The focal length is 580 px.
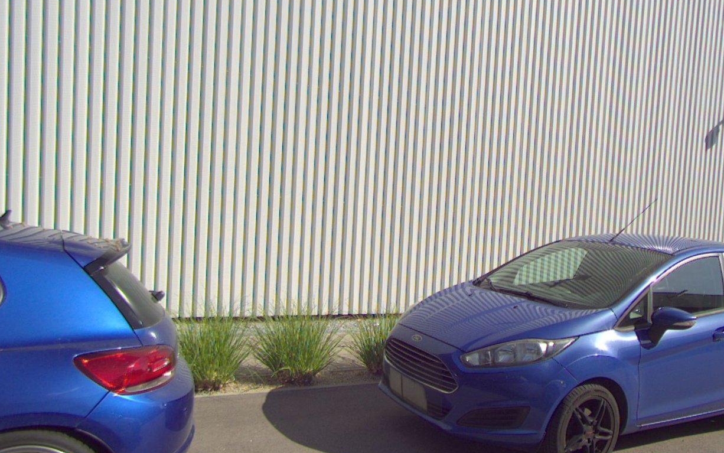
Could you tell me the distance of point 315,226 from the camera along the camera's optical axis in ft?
25.2

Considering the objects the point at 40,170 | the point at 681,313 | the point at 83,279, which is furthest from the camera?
the point at 40,170

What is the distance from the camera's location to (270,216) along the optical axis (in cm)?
743

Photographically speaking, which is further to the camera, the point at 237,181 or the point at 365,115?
the point at 365,115

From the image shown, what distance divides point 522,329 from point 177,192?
4.73 m

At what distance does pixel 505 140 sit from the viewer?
9.05 metres

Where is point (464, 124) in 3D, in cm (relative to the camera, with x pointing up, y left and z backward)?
(146, -153, -871)

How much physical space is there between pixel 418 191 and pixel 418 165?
1.20ft

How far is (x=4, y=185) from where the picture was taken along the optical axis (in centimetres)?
612

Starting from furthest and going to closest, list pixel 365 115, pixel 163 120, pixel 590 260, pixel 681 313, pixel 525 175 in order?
pixel 525 175 > pixel 365 115 > pixel 163 120 > pixel 590 260 > pixel 681 313

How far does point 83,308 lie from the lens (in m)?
2.35

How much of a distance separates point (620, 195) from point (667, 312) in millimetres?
7218

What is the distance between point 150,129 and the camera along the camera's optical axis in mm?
6754

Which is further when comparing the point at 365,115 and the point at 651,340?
the point at 365,115

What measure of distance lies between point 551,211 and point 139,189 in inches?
250

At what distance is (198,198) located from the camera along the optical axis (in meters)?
6.99

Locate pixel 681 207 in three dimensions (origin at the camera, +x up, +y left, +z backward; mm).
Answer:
(347, -6111, -11048)

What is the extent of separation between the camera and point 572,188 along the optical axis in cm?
973

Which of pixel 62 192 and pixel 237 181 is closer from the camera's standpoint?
pixel 62 192

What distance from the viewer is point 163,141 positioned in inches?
268

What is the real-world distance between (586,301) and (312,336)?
2403mm

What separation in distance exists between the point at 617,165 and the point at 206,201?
7.13m

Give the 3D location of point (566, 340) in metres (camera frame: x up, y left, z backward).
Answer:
(-0.66, -1.24, -3.46)
